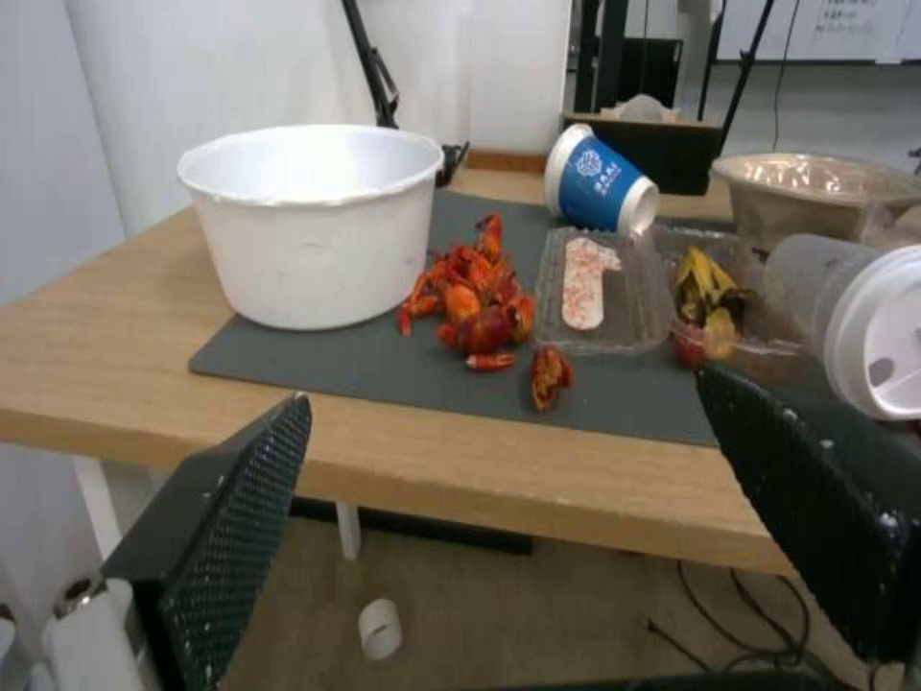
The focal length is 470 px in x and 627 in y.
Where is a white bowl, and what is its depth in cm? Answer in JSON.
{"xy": [311, 220], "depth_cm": 30.6}
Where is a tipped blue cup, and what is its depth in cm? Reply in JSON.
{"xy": [601, 182], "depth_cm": 49.6}
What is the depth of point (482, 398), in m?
0.299
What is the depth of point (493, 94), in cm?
72.3
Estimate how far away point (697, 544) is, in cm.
23.3
